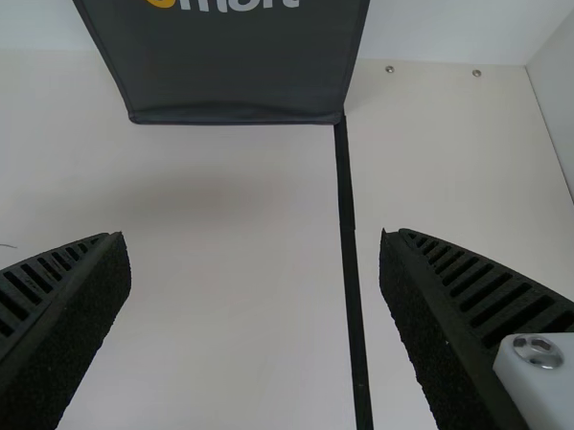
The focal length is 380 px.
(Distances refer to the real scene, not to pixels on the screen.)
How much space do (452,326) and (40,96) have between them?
2.068ft

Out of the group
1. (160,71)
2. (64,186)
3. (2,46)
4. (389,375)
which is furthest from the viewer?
(2,46)

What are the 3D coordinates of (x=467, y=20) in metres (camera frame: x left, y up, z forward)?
(-0.258, 0.279, 0.539)

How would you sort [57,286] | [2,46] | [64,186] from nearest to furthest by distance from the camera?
[57,286]
[64,186]
[2,46]

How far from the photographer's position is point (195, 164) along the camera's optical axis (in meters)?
0.500

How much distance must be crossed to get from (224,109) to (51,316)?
1.498ft

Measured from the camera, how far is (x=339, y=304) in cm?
43.5

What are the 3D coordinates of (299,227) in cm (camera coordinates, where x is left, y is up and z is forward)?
(-1.5, -1.6, 47.1)

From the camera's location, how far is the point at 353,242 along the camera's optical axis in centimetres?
46.7

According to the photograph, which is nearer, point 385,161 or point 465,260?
point 465,260

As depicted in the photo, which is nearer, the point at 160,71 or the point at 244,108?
the point at 160,71

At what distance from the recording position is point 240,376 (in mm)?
396

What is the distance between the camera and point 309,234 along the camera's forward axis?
0.469 m

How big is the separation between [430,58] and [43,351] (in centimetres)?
66.0

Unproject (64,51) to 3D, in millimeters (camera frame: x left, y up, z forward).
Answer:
(343, 253, 571)

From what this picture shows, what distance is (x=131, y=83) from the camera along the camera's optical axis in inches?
18.18

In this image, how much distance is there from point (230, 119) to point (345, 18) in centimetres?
20.5

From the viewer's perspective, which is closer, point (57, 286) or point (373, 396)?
point (57, 286)

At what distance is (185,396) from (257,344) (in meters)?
0.090

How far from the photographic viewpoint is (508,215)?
0.498 m

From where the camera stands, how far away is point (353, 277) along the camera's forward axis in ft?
1.472

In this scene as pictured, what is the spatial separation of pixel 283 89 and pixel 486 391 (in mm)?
452

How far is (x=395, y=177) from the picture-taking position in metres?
0.511
